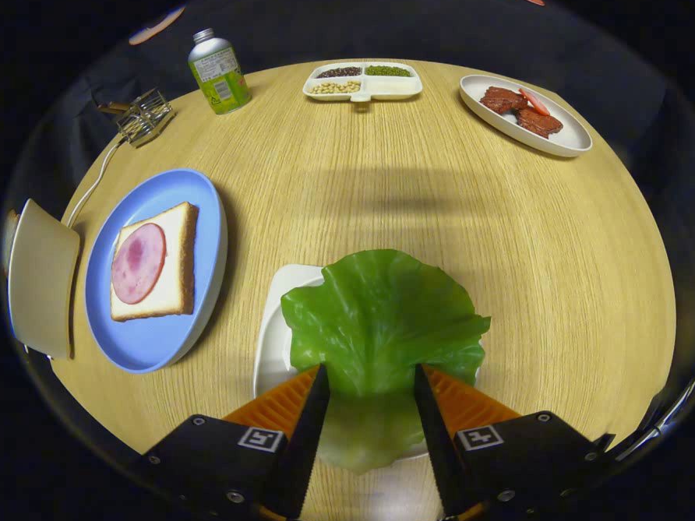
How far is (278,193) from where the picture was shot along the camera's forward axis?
0.21 metres

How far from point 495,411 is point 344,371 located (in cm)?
8.7

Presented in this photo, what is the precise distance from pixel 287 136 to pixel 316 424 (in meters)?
0.29

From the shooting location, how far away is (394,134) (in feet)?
0.76

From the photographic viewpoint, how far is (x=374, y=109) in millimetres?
254

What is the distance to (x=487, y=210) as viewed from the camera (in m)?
0.19

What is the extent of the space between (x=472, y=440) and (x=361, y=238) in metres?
0.16

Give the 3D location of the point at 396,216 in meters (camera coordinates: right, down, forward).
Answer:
(0.038, -0.040, 0.192)

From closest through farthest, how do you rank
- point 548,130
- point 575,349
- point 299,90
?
point 575,349 < point 548,130 < point 299,90

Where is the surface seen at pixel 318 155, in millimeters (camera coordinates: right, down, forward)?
(-30, -117, 228)

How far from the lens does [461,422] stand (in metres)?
0.07

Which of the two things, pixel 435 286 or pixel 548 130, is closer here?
pixel 435 286

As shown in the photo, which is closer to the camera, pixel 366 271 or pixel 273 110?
pixel 366 271

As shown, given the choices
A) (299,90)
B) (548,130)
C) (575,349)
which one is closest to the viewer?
(575,349)

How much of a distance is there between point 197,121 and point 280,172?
0.27m

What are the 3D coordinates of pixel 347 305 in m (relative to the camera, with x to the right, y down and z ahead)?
(0.000, 0.030, 0.147)

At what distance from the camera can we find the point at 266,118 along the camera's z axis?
0.27 meters

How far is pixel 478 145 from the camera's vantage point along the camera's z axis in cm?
21.9

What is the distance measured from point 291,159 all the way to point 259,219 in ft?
0.26

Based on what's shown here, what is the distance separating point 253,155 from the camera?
24.1cm

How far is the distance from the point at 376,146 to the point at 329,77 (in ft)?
0.63

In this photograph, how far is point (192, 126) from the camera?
11.78 inches

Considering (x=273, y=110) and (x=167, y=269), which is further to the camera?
(x=273, y=110)
